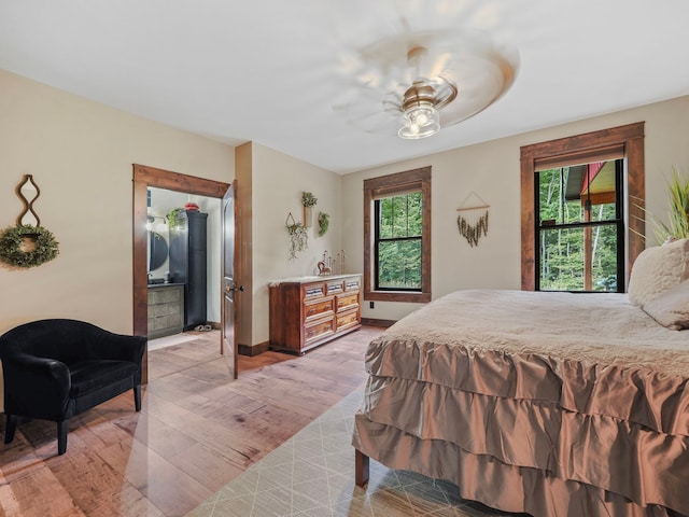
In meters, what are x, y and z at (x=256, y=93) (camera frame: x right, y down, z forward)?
(-0.79, -1.48, 2.68)

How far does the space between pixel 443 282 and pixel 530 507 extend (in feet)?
11.1

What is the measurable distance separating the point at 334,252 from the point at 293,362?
89.3 inches

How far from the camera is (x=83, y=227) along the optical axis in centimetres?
262

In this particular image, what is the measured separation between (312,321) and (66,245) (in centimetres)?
252

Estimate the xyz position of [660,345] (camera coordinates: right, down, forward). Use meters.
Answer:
(1.11, 0.30, 1.05)

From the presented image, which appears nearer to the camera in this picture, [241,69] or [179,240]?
[241,69]

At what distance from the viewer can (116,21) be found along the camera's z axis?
71.8 inches

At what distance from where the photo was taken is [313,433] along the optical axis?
201 cm

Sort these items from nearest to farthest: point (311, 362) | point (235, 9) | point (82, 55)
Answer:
point (235, 9)
point (82, 55)
point (311, 362)

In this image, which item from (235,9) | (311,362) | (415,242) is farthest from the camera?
(415,242)

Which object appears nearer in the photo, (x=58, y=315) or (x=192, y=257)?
(x=58, y=315)

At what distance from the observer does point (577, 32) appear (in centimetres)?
200

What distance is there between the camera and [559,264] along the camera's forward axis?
12.0ft

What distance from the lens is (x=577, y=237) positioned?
3.56m

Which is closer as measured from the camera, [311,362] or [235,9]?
[235,9]

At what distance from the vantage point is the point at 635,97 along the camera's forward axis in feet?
9.48

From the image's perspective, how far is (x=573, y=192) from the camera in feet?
11.8

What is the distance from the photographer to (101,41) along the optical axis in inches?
78.5

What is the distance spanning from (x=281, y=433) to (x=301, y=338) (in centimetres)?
163

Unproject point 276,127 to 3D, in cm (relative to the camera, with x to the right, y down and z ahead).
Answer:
(-77, -148, 339)

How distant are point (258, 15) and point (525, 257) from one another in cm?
365

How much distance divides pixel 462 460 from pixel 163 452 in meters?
1.75
